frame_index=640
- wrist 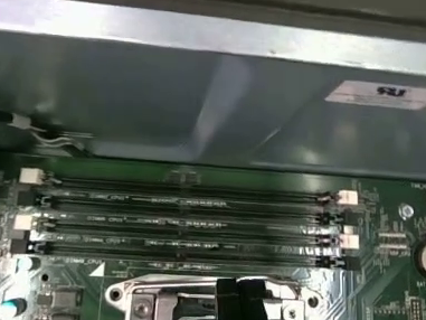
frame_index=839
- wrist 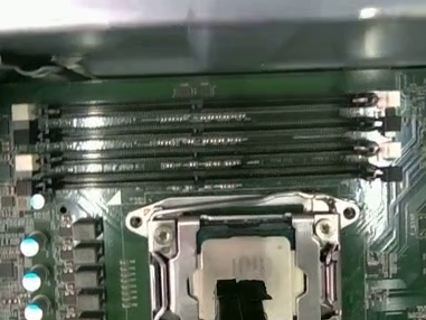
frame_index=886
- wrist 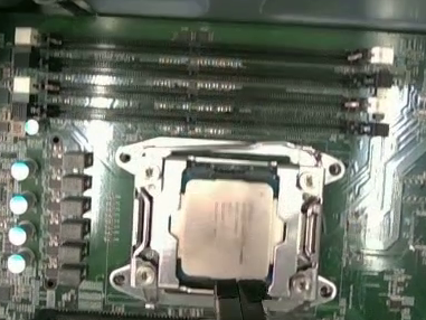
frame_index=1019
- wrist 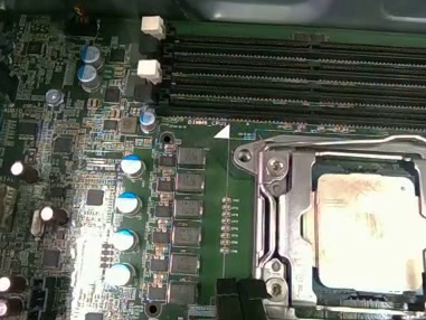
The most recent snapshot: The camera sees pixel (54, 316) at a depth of seventeen centimetres.
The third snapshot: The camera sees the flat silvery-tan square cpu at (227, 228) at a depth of twenty centimetres.
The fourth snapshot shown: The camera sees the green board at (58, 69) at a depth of nineteen centimetres.
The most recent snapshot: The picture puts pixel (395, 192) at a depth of seventeen centimetres.
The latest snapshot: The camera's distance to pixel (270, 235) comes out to seventeen centimetres.
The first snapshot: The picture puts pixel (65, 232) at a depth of twenty-one centimetres.
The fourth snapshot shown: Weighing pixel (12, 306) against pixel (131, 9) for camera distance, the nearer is pixel (12, 306).
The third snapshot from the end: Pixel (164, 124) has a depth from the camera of nineteen centimetres.
